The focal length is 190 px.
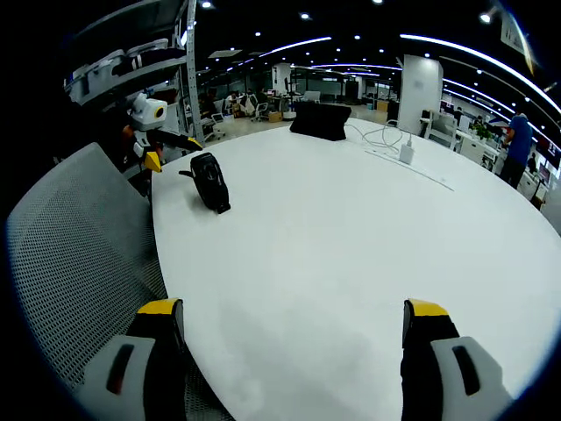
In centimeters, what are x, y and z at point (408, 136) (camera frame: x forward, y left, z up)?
(75.2, -62.5, 41.1)

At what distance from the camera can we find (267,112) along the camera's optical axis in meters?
4.677

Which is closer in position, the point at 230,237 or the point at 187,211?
the point at 230,237

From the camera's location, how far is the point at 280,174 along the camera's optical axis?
40.3cm

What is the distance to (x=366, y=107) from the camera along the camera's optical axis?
5052mm

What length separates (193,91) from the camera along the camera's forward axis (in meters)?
0.814

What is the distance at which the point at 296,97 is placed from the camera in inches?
194.09

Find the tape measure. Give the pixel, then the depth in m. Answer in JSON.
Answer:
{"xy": [210, 181], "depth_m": 0.289}

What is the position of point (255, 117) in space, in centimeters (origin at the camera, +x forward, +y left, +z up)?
(466.0, 88.0, 276.9)

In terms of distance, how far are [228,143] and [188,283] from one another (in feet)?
1.930

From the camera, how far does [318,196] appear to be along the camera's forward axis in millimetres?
326

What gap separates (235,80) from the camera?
487.0 centimetres

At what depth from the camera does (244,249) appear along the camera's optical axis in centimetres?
23.7

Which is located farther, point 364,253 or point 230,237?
point 230,237

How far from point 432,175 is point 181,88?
5.538 ft

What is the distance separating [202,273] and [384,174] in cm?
42.3

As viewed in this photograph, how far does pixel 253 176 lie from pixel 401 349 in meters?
0.399
